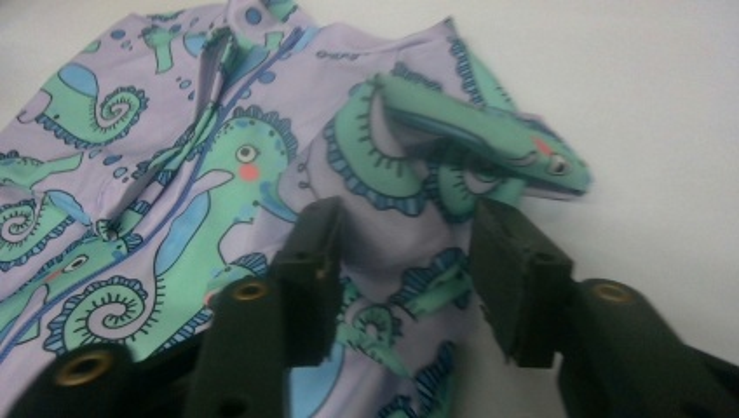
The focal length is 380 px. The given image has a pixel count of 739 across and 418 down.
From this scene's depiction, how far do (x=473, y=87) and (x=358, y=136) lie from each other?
7.8cm

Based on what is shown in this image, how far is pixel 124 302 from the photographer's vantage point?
13.6 cm

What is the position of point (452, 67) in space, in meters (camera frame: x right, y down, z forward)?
(0.036, -0.062, 0.164)

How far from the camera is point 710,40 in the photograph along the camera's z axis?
16.3 centimetres

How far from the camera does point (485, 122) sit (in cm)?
10.7

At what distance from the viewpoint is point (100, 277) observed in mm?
141

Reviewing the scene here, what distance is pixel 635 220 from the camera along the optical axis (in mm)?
129

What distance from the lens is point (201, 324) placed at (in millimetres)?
130

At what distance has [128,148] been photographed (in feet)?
0.592

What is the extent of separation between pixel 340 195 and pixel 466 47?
0.105 m

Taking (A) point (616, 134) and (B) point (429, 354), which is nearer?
(B) point (429, 354)

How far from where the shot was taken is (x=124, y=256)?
0.493 ft

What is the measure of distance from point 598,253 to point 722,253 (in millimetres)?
36

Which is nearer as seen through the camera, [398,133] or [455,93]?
[398,133]

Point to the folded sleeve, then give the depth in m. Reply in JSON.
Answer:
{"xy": [488, 143], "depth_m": 0.103}

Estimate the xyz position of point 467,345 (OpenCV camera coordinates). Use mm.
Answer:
(32, 44, 121)

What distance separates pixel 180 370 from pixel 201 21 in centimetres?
23.9

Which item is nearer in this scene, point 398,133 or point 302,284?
point 302,284
